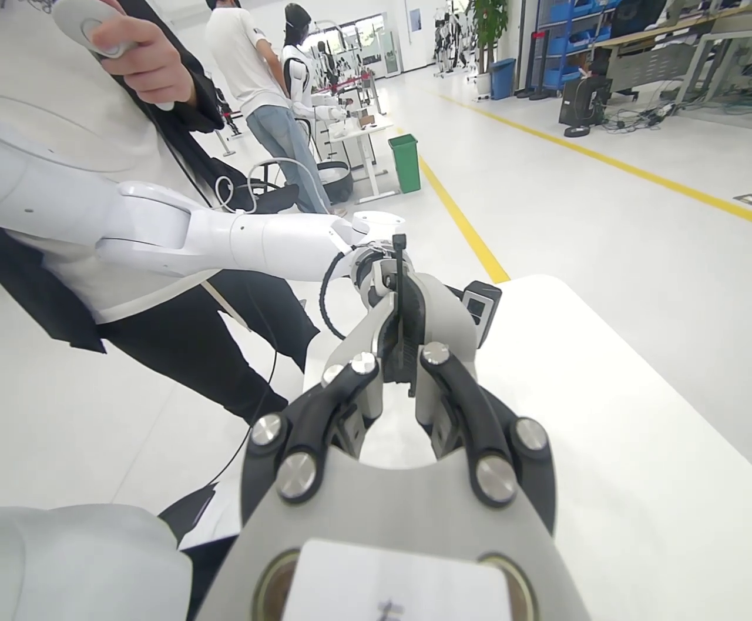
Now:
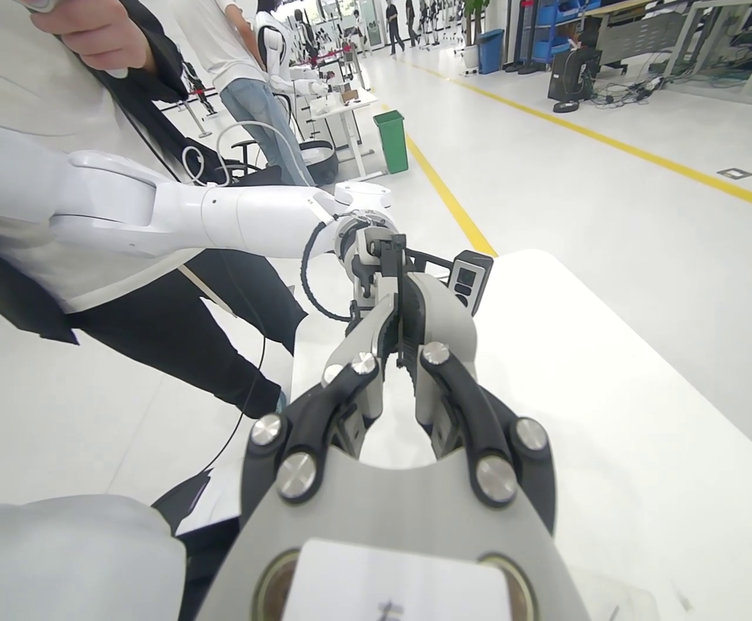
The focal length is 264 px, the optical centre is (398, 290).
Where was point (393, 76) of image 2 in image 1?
[409, 101]
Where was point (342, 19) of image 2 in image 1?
[362, 49]
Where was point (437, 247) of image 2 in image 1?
[448, 271]
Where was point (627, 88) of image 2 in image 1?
[638, 114]
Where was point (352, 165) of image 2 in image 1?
[366, 184]
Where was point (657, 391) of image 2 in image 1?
[669, 426]
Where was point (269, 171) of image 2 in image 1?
[287, 189]
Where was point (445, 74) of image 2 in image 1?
[458, 99]
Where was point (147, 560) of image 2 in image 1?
[158, 572]
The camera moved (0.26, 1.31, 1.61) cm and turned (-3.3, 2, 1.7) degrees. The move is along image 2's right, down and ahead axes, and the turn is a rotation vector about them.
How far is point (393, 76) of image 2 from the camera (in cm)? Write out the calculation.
In image 1: (409, 101)
Lens distortion: small
With the camera's turn undone = (409, 101) rotated by (3.3, -2, -1.7) degrees = (394, 77)
Parallax in x = 394 - 393 = 1 px, too small to triangulate
Depth ≈ 561.8 cm
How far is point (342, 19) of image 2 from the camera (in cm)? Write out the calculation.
In image 1: (362, 49)
Lens distortion: small
With the camera's turn undone = (362, 49) rotated by (3.3, -2, -1.7) degrees = (342, 19)
Parallax in x = 342 - 342 = 0 px, too small to triangulate
Depth ≈ 524.6 cm
